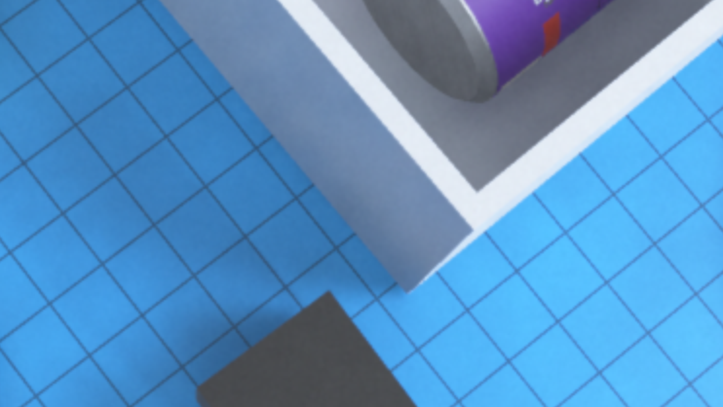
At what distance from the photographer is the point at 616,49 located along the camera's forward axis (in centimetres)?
52.8

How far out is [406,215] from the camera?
1.419 ft

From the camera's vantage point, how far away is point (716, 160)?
0.53 m

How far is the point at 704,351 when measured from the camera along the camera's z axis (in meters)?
0.51
